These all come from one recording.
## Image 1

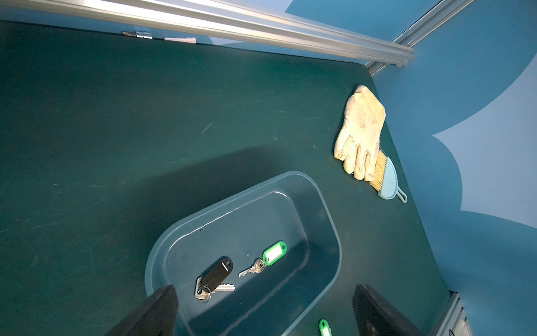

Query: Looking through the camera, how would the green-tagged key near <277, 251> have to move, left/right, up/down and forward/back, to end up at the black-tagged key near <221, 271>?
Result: Left: 0.078 m; down: 0.008 m; back: 0.047 m
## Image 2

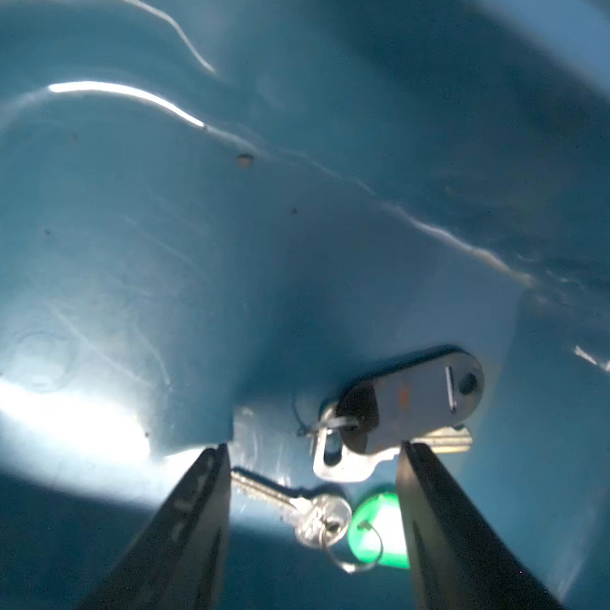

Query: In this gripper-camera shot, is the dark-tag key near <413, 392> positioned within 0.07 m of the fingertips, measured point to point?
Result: Yes
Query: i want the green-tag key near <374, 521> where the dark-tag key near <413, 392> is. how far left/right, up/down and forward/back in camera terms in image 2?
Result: Right: 0.010 m; up: 0.041 m; back: 0.008 m
